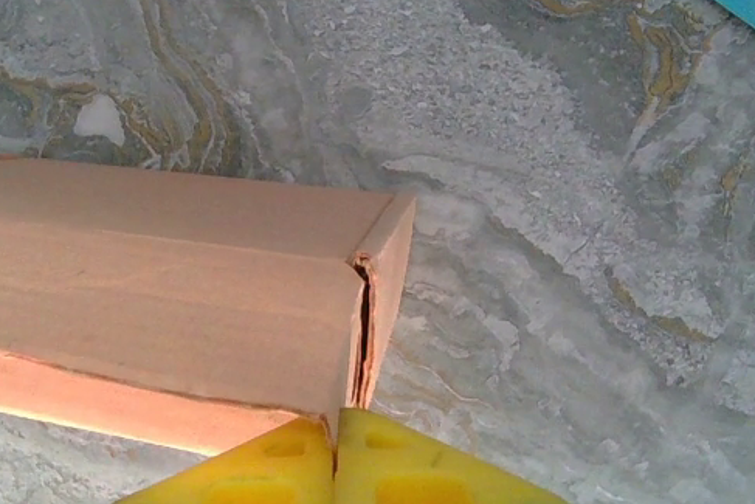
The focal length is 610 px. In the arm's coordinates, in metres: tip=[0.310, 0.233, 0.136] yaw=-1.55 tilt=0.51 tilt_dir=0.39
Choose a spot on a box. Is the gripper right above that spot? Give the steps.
Box: pixel (189, 312)
Spot straight below the gripper: (400, 328)
Error right in the image ~ -0.025 m
Error up in the image ~ 0.020 m
Image right, in the arm's axes = (cos(yaw), sin(yaw)) = (cos(-1.55), sin(-1.55)) = (0.021, -1.000)
Image up, in the arm's axes = (-sin(yaw), cos(yaw)) = (1.000, 0.021)
Move = error right * image right + error up * image up = -0.025 * (0.021, -1.000) + 0.020 * (1.000, 0.021) = (0.019, 0.025) m
Goal = tip + move = (0.310, 0.233) + (0.019, 0.025) = (0.329, 0.258) m
Distance to move = sqrt(0.019**2 + 0.025**2) = 0.031 m
Lined up (within 0.02 m)? 0.031 >= 0.02, so no
